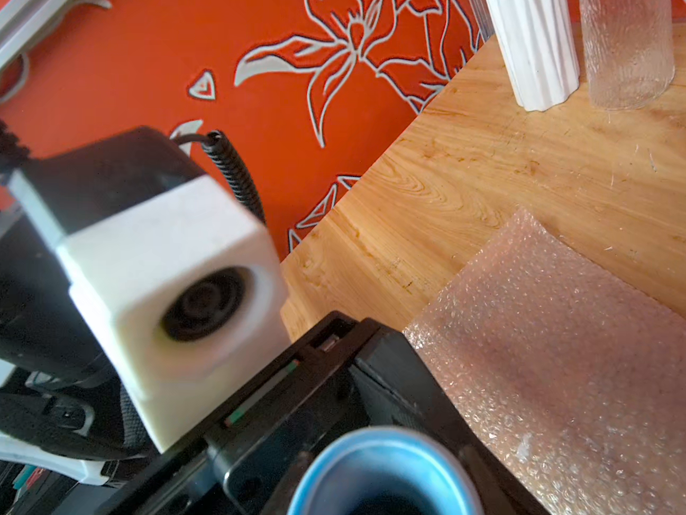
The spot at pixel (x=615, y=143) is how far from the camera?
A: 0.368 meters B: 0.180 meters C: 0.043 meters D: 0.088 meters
A
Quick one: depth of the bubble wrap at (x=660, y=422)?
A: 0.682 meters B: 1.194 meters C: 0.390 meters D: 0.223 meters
D
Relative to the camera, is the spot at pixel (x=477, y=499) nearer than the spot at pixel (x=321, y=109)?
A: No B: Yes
B
